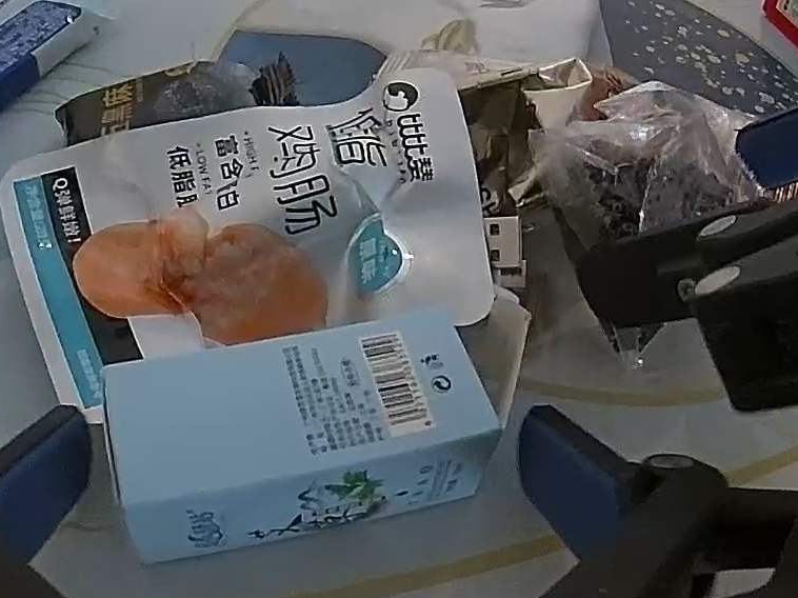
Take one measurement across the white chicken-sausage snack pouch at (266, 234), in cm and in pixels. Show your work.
Actual span ≈ 10.6 cm
Edges: (25, 298), (476, 180)
Apparent span = √((476 − 25)² + (298 − 180)²) = 466 px
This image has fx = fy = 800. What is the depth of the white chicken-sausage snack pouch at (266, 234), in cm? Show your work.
Distance from the camera = focal length × actual span ÷ apparent span = 800 × 10.6 ÷ 466 = 18.2 cm
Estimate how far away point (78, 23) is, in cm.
27.9
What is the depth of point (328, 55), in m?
0.296
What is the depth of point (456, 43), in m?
0.305
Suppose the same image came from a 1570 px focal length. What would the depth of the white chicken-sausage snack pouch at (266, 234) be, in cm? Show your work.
Distance from the camera = focal length × actual span ÷ apparent span = 1570 × 10.6 ÷ 466 = 35.7 cm
